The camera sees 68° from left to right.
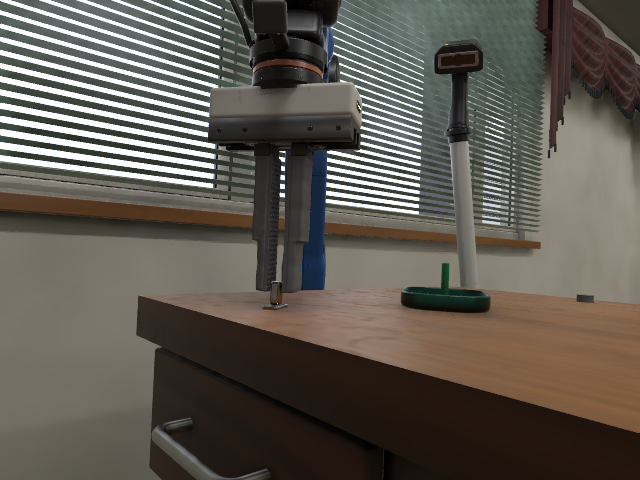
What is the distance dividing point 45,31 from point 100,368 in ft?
2.537

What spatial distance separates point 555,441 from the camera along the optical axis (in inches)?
6.54

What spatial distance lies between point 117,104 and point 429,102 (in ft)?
27.889

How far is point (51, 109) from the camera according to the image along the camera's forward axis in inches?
40.58

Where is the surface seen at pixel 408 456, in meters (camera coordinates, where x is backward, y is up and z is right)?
(-0.214, -0.097, 0.040)

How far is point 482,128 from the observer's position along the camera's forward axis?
214.1 cm

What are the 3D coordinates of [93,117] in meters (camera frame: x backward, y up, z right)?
(-1.085, 0.279, -0.516)

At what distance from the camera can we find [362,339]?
0.287 meters

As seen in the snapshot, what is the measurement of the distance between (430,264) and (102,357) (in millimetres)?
1316

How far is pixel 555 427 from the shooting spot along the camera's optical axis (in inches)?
6.55

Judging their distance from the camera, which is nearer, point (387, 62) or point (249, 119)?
point (249, 119)

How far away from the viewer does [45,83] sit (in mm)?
1024

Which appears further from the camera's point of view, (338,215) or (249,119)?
(338,215)

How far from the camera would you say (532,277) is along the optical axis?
2.589 metres

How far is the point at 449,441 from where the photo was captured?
0.198 metres

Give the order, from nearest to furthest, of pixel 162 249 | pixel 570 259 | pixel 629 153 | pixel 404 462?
pixel 404 462
pixel 162 249
pixel 570 259
pixel 629 153

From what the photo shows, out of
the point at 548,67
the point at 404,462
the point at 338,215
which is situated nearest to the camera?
the point at 404,462

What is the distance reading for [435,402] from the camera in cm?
20.4

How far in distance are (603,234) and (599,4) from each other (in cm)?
147.2

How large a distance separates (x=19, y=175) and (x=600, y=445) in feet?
4.012

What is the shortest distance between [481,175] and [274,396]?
2019mm

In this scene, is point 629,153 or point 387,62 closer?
point 387,62

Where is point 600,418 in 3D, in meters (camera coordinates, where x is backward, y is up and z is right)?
(-0.160, -0.060, 0.094)
